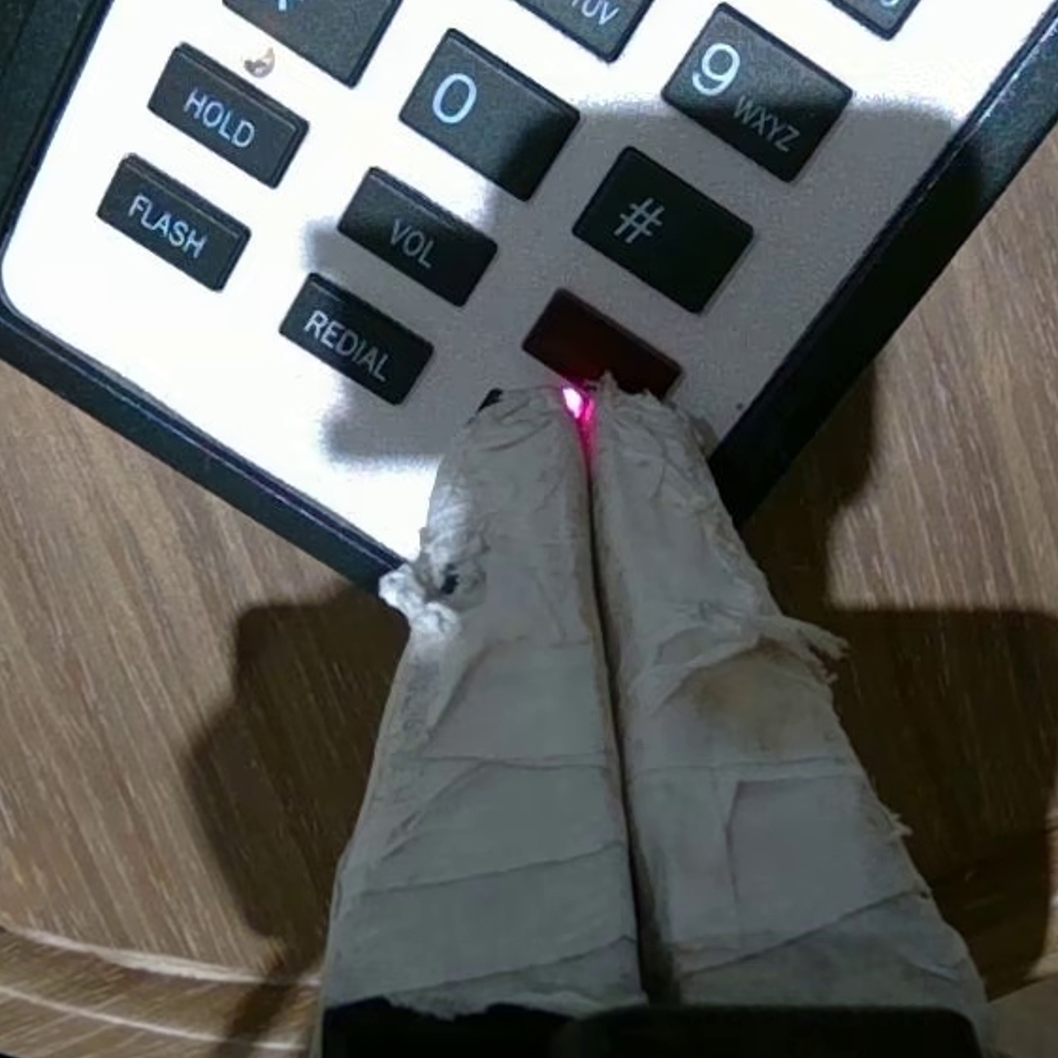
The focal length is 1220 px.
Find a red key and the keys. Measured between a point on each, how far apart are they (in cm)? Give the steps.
Red key: pixel (607, 343), depth ≈ 12.2 cm
Keys: pixel (488, 102), depth ≈ 11.5 cm
Gap across the image ≈ 2.5 cm
Depth gap = 12.2 − 11.5 = 0.7 cm
Distance = √(gap across the image² + depth gap²) = √(2.5² + 0.7²) = 2.6 cm
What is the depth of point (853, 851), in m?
0.078
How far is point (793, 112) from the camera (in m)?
0.113
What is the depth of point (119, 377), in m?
0.132
